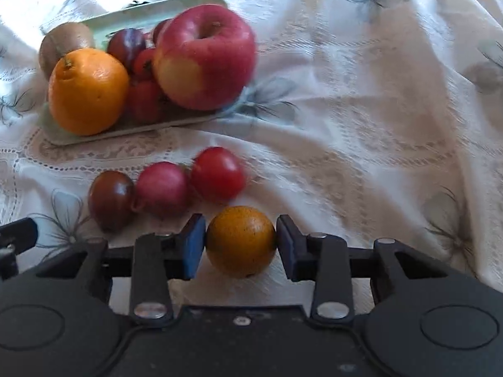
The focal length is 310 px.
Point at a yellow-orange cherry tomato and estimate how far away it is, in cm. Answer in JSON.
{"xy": [240, 240], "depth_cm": 12.1}
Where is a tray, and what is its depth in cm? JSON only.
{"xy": [68, 137], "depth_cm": 23.5}
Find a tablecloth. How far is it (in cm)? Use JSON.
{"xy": [381, 122], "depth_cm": 21.6}
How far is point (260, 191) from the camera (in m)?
0.196
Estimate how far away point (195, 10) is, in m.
0.207
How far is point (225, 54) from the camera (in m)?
0.193
